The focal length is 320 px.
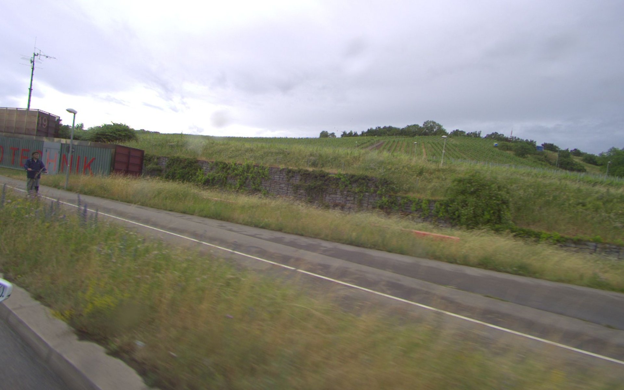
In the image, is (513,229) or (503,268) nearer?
(503,268)

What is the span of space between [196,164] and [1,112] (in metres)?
19.8

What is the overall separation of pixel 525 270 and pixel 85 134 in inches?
1577

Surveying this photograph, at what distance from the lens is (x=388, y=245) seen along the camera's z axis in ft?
38.6

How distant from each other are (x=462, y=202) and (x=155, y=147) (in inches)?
1127

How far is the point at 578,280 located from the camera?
10.3 metres

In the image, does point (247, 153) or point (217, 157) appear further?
point (247, 153)

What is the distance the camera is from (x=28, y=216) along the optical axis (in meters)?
6.15

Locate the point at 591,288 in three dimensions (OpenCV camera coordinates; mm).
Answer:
(8428, 2473, 9741)

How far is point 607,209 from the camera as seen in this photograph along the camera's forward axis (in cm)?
1748

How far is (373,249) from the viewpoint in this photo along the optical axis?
11.4 meters

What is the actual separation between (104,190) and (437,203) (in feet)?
59.0

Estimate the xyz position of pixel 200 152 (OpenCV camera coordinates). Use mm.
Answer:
(-10423, -4491, 29507)

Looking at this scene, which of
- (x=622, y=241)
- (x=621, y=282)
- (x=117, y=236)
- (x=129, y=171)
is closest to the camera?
(x=117, y=236)

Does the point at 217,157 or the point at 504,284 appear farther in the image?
the point at 217,157

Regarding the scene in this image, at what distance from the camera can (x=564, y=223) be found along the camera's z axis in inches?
656

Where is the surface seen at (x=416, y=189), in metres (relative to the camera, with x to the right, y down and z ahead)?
(6.57, -0.88, 20.39)

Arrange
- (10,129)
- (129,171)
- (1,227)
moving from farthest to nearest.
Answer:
(10,129)
(129,171)
(1,227)

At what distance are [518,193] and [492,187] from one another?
10.8 ft

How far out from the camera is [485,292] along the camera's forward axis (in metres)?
7.57

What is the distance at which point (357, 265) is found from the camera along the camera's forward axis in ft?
28.2

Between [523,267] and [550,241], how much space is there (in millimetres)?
6459

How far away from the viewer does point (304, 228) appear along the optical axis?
12768mm
